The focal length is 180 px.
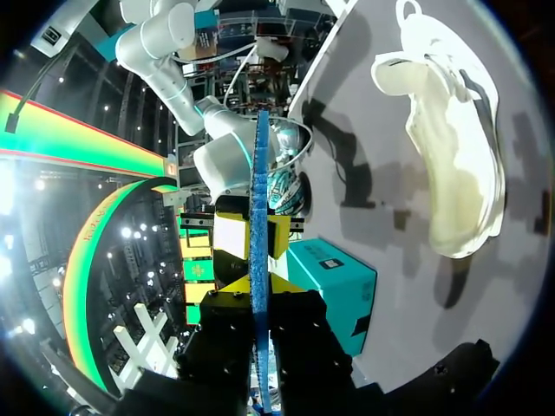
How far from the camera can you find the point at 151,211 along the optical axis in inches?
207.86

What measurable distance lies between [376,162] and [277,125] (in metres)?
0.468

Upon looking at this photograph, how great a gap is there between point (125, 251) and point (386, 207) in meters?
5.897

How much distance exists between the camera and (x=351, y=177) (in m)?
0.429

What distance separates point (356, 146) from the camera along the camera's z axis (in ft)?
1.251

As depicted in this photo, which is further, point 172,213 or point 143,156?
point 172,213

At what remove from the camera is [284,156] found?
0.771m

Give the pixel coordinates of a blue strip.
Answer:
[258, 217]

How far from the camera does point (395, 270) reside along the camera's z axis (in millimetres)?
286

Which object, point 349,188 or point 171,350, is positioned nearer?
point 349,188

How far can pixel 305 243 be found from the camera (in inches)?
25.62

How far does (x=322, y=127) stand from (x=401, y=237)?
427mm

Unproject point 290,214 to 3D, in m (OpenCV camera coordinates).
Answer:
(0.076, 0.029, 0.757)

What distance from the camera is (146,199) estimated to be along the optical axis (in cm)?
507.3

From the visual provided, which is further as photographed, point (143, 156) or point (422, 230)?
point (143, 156)

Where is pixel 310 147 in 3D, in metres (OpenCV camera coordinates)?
(0.151, -0.235, 0.686)

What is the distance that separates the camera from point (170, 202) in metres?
6.244

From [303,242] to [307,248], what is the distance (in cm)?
6.9
